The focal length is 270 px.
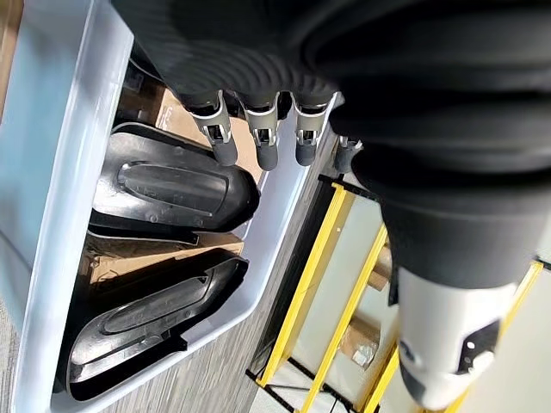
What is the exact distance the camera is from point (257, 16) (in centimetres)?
5.9

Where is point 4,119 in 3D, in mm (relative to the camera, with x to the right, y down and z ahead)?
(-378, -141, 364)

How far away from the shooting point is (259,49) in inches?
2.70

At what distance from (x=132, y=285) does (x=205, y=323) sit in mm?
182

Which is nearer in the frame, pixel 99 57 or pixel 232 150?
pixel 232 150

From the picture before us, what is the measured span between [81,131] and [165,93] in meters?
0.141

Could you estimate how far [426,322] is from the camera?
0.065 metres

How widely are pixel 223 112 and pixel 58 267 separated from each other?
0.199 m

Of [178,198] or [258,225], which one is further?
[258,225]

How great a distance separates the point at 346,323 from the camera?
123.5 cm

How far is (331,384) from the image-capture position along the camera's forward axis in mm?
1271

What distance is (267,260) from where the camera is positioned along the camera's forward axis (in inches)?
21.86

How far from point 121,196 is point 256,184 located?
24.1 centimetres

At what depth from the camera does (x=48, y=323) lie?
9.27 inches

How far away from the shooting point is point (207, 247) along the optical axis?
17.78 inches

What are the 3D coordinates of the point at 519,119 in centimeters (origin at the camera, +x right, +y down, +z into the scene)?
(3.8, -1.6, 4.3)

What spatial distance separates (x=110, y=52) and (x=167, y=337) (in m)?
0.389

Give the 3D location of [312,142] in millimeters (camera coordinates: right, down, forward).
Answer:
(19, -50, 170)

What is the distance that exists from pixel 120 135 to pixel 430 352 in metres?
0.350

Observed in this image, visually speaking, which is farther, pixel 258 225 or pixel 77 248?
pixel 258 225

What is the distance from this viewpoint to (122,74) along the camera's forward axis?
0.677 feet

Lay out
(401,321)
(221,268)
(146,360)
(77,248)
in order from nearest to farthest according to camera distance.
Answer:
1. (401,321)
2. (77,248)
3. (146,360)
4. (221,268)

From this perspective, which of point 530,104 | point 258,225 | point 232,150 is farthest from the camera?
point 258,225
